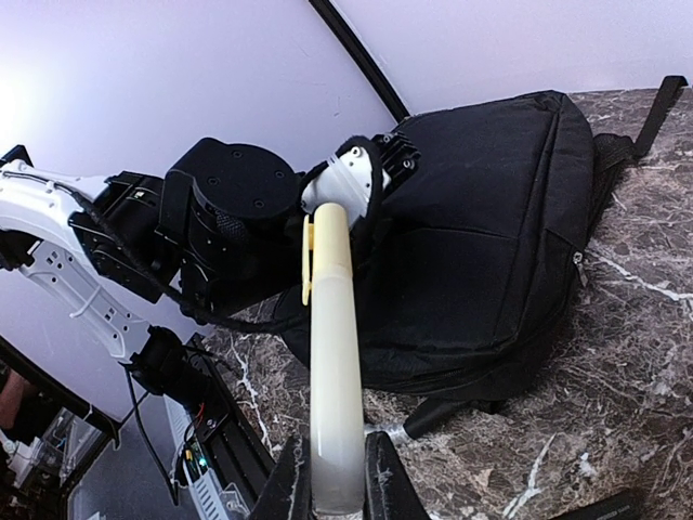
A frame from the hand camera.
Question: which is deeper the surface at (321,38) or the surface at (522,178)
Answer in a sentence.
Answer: That's the surface at (321,38).

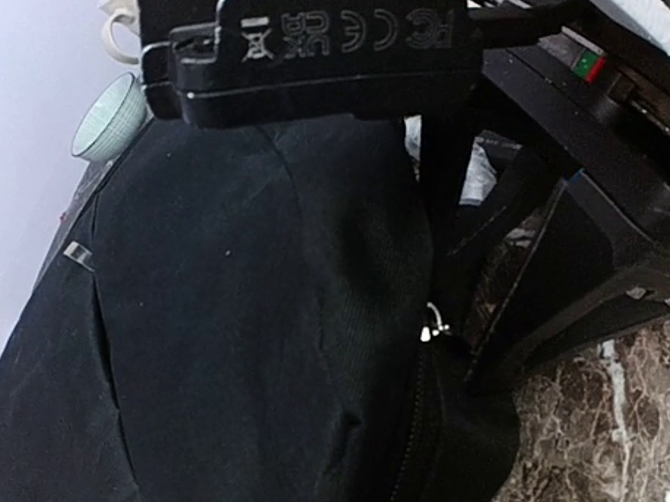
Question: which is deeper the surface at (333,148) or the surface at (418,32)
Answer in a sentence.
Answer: That's the surface at (333,148).

